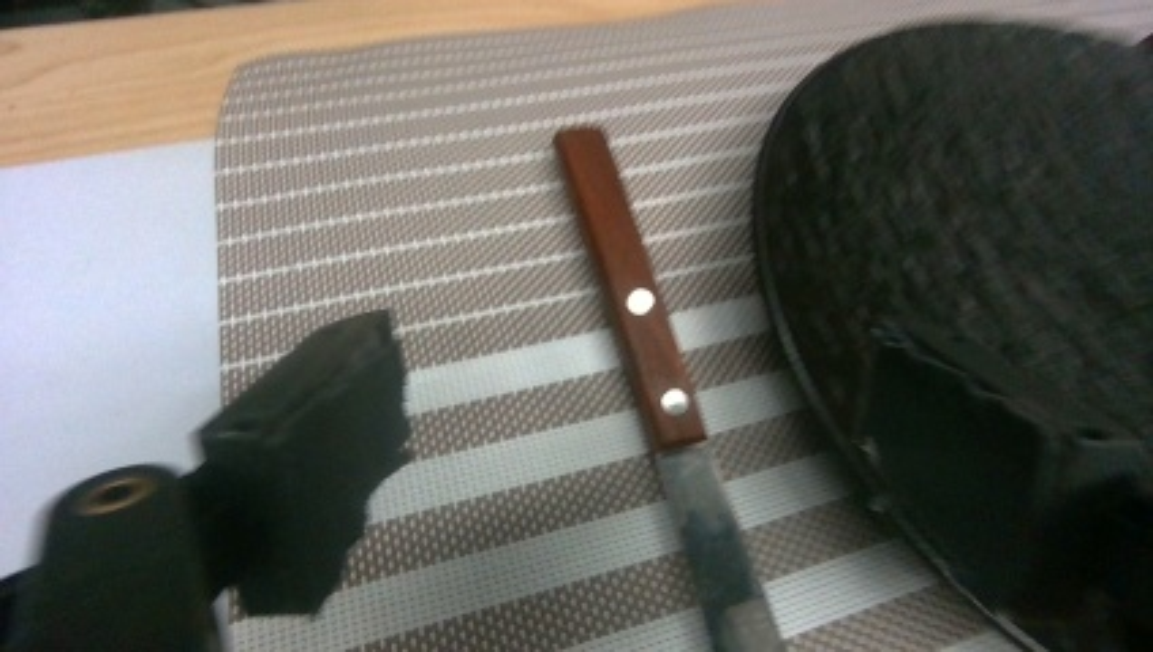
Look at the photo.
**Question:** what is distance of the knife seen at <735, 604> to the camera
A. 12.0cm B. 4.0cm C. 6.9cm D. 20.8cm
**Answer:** A

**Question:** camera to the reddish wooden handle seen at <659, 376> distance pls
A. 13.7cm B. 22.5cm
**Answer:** A

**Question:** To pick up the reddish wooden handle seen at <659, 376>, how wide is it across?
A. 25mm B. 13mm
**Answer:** B

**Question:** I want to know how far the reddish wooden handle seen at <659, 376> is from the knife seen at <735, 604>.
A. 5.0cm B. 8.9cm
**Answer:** A

